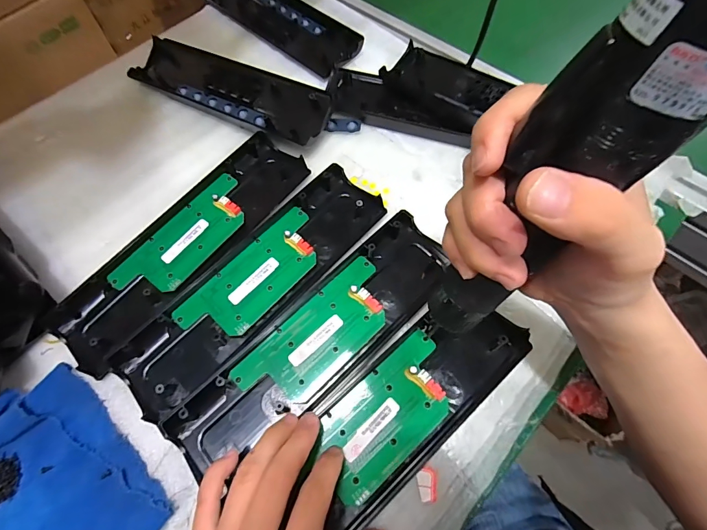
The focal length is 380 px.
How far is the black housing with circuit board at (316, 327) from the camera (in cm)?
29.3
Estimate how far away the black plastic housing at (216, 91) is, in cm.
41.7
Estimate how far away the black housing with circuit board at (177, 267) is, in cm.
33.3
